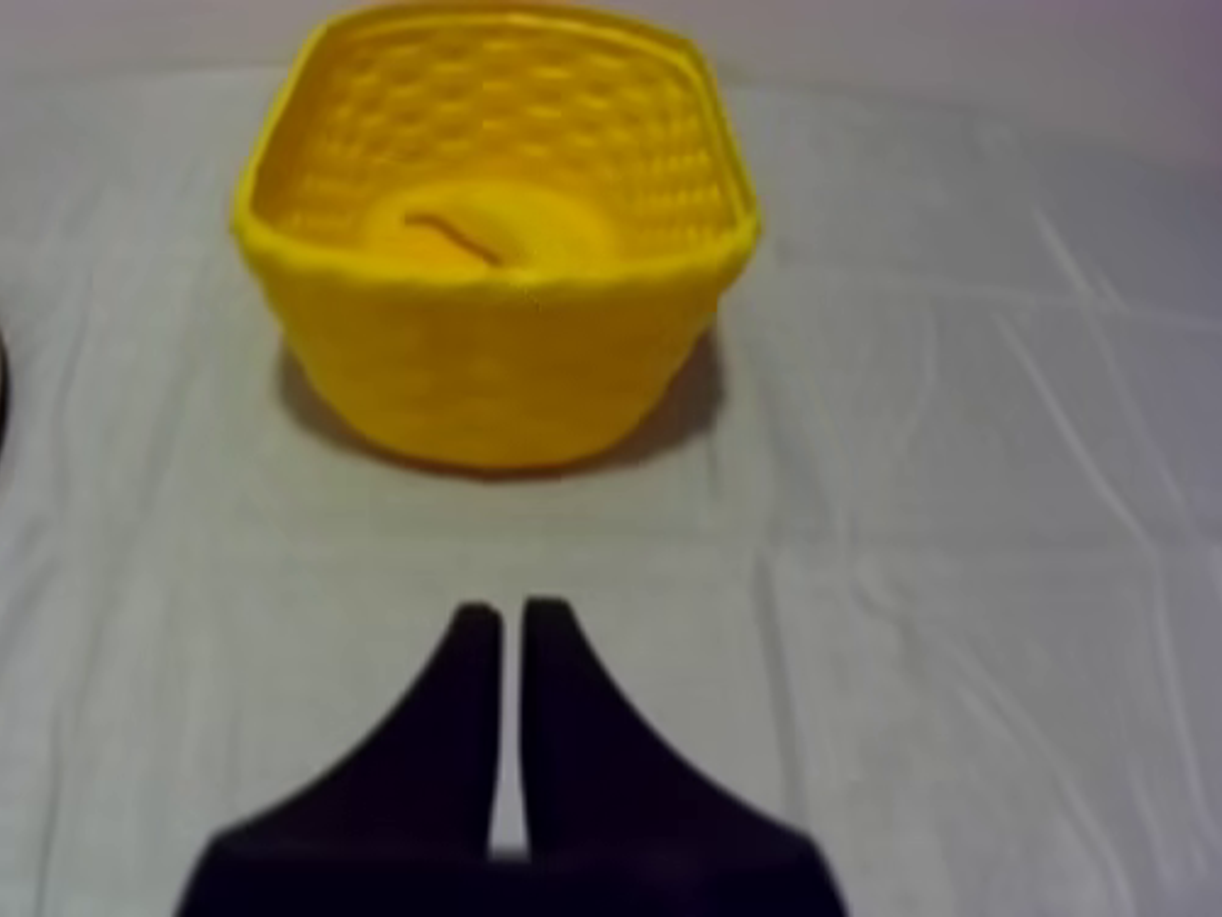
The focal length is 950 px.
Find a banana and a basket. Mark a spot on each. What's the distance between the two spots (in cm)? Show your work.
Banana: at (471, 232), depth ≈ 45.8 cm
Basket: at (496, 367), depth ≈ 31.0 cm
Offset in the image plane ≈ 8.4 cm
Depth offset = 45.8 - 31.0 = 14.8 cm
Straight-line distance = sqrt(offset in the image plane^2 + depth offset^2) = sqrt(8.4^2 + 14.8^2) = 17.0 cm
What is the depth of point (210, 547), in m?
0.33
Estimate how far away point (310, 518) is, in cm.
34.5
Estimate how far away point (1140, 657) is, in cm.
32.8
